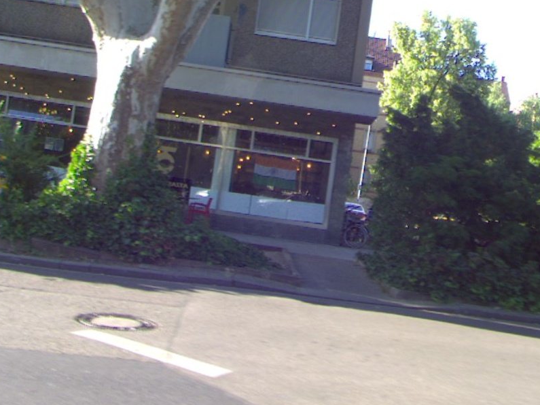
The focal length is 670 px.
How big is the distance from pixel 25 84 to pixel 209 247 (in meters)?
10.8

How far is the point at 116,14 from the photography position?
10.7 m

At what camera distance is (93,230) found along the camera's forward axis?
33.3ft

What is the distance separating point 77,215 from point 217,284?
7.69 ft

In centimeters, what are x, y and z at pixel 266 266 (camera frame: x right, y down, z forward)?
(-4, 99, 1091)

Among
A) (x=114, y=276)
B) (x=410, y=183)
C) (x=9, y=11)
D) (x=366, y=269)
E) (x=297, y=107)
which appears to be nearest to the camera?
(x=114, y=276)

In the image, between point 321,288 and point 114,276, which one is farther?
point 321,288

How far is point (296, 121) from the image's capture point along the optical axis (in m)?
18.1

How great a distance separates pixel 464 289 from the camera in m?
10.4

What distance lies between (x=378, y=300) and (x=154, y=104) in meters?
4.56

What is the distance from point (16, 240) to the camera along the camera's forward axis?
33.3 feet

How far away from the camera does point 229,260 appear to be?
10260mm

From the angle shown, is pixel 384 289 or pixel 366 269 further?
pixel 366 269

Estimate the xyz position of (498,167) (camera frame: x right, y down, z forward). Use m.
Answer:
(3.76, -0.55, 10.76)

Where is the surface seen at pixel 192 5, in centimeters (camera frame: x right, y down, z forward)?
(-115, -285, 1008)

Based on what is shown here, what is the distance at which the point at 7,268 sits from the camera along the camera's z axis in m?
9.13

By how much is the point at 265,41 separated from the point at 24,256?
33.8 ft

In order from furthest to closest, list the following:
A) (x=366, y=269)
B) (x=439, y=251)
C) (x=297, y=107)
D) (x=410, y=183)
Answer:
(x=297, y=107), (x=366, y=269), (x=410, y=183), (x=439, y=251)

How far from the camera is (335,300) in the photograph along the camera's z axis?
9806mm

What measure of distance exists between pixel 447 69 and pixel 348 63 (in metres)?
45.5

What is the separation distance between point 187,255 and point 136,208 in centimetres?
101

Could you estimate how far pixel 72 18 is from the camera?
1859 centimetres
